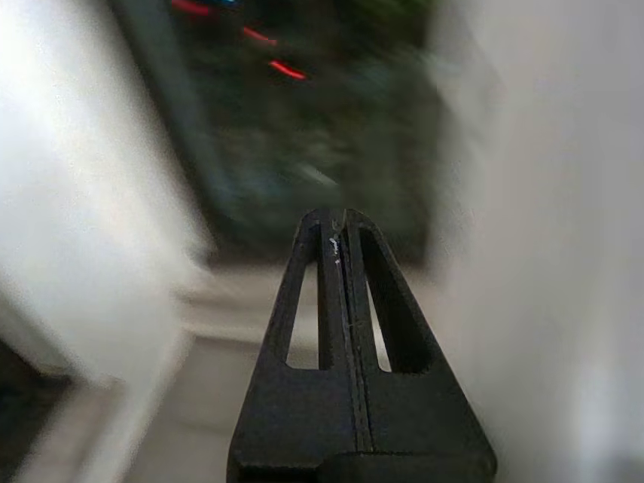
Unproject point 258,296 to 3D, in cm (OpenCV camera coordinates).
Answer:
(-15.8, 13.6, 122.4)

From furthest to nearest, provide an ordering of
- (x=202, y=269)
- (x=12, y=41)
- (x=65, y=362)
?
(x=202, y=269), (x=65, y=362), (x=12, y=41)

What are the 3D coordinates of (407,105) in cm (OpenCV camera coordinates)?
(15.6, -24.8, 90.2)

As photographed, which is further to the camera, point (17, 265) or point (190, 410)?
point (190, 410)

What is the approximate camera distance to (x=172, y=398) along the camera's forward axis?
1.364 m

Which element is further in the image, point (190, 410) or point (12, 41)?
point (190, 410)

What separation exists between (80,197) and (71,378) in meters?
0.419

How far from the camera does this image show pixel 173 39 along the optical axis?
0.948 m

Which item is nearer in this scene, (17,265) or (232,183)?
(17,265)

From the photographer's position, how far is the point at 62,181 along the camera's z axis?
38.53 inches

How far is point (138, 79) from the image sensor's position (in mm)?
997

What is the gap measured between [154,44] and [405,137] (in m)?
0.539

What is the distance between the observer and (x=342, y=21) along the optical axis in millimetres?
827

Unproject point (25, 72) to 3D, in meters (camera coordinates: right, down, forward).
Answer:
(-0.548, -0.313, 0.876)

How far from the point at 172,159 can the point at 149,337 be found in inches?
18.94

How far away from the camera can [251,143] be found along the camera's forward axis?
1061mm

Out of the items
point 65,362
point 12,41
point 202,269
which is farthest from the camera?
point 202,269

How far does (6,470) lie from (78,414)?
0.544 ft

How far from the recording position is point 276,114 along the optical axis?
38.54 inches

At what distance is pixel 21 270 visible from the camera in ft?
3.013

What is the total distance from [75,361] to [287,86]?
74.7 centimetres

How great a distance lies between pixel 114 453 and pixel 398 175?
0.948 metres

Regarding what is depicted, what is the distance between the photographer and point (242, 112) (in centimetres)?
101.3
